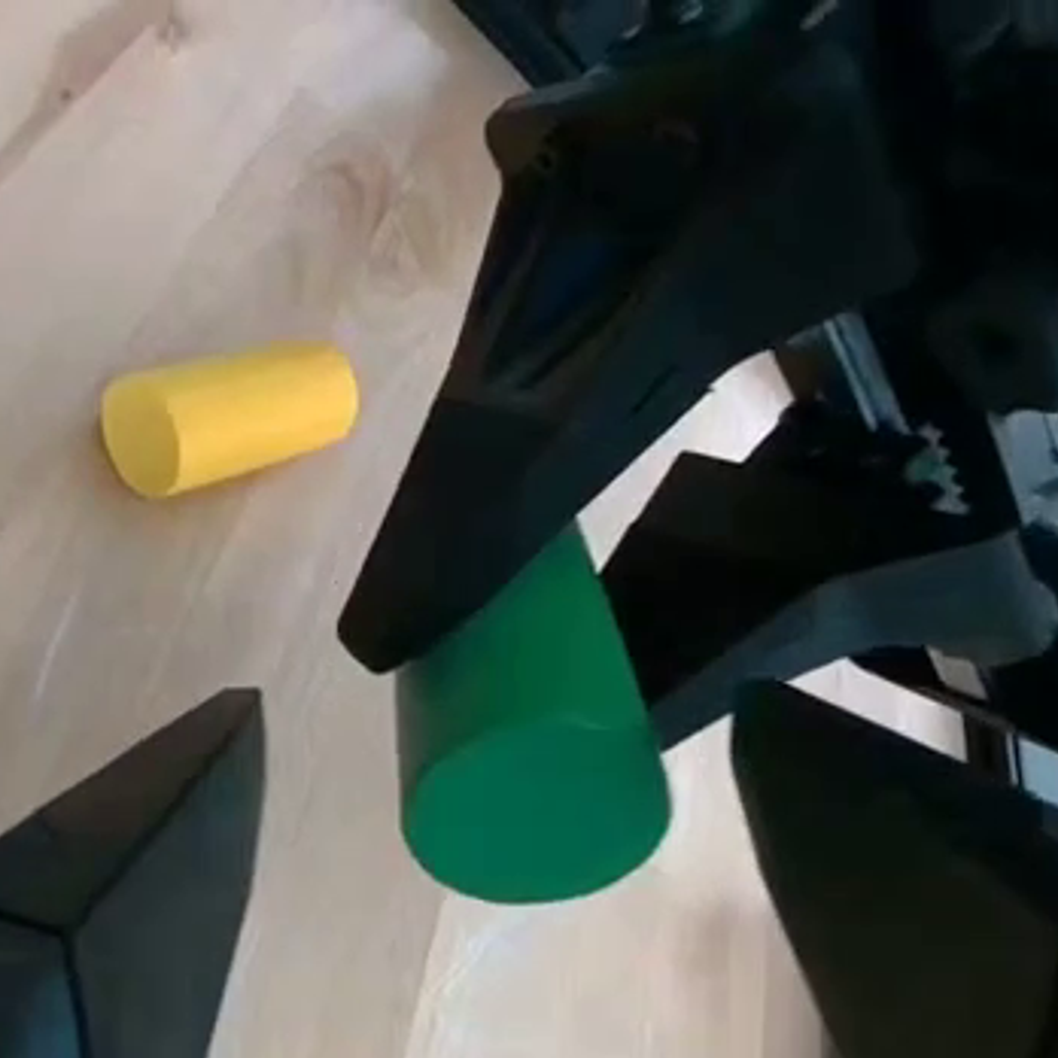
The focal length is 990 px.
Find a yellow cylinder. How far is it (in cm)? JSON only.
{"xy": [226, 411], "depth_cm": 23.3}
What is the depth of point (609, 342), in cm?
11.5
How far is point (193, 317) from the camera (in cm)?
27.2
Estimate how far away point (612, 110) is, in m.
0.120
